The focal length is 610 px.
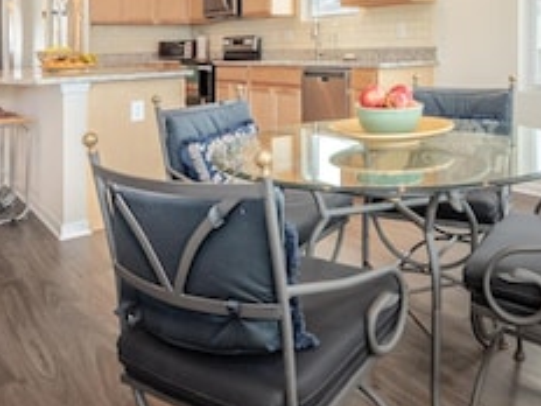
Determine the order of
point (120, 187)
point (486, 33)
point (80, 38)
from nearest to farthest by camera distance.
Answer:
point (120, 187)
point (486, 33)
point (80, 38)

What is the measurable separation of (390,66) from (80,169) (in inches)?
86.9

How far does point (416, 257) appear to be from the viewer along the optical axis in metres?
3.15

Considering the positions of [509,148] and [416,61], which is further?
[416,61]

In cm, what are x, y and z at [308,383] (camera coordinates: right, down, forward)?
(8, 32, 119)

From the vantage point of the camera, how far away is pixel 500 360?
2118 millimetres

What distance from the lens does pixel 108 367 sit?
90.5 inches

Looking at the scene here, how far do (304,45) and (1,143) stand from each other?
9.29 ft

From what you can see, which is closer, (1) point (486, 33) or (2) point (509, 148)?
(2) point (509, 148)

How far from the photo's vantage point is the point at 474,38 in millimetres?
4199

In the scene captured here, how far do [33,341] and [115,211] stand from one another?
4.83 feet

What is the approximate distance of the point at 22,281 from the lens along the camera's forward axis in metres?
3.17

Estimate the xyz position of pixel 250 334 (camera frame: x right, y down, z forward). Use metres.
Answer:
(-0.02, 0.23, 1.19)

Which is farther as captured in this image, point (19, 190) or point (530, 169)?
point (19, 190)

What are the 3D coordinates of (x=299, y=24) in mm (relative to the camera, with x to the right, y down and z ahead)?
(320, -1852, 6088)

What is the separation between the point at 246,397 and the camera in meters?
1.19

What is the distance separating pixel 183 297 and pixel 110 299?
69.1 inches

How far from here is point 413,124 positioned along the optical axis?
6.89 ft

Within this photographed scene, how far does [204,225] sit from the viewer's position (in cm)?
111

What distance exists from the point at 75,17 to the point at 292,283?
597cm

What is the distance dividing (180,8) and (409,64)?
3.95m

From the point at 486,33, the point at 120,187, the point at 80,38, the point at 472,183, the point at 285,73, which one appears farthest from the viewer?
the point at 80,38

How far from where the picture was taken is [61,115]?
3.71m
